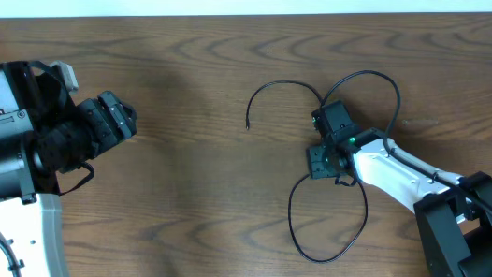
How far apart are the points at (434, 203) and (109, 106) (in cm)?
42.2
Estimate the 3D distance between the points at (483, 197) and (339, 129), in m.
0.294
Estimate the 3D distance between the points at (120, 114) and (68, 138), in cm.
8.1
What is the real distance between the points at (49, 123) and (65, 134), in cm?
2.7
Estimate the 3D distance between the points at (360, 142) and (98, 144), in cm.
38.4
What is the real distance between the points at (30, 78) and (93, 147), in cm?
12.1
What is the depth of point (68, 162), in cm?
51.2
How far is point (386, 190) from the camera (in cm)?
61.0
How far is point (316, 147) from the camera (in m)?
0.850
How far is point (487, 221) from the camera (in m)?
0.509
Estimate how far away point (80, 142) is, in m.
0.524
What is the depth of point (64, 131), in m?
0.503
